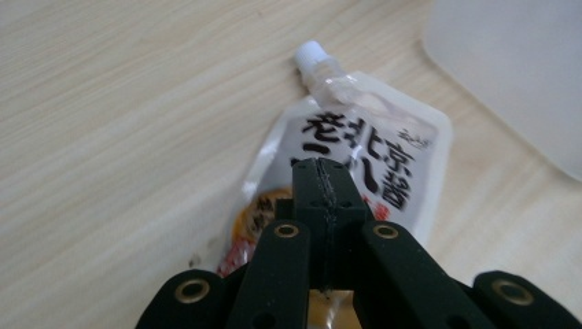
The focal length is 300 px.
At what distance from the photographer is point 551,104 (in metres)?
0.168

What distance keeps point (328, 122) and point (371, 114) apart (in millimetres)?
25

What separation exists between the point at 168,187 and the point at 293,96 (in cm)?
8.4

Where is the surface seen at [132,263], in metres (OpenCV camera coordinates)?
(-0.074, 0.046, 0.138)

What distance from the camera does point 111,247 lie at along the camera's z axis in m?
0.140

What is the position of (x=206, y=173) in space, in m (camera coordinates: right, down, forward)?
(-0.044, 0.004, 0.154)

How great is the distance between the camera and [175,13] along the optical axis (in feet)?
0.636

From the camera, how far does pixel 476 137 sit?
0.541 feet

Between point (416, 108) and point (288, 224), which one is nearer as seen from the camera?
point (288, 224)

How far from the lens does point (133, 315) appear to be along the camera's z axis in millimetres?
131

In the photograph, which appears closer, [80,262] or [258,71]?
[80,262]

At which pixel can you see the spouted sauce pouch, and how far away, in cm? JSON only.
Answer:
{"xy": [357, 145], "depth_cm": 14.3}

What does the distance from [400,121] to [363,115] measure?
0.025m

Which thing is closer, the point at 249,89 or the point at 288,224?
the point at 288,224

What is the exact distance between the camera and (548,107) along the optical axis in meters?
0.169

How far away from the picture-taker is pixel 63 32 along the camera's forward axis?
188mm

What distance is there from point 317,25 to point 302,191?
145 millimetres

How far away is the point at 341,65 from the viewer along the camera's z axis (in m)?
0.180
